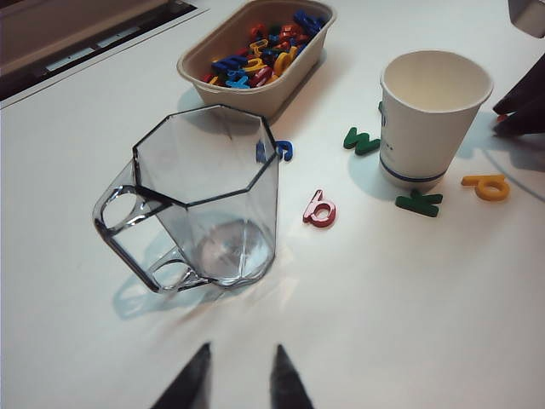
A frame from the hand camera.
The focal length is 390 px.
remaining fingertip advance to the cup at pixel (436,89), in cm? 24.2
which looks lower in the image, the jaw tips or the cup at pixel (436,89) the jaw tips
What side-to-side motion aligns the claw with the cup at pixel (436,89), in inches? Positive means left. -5.0
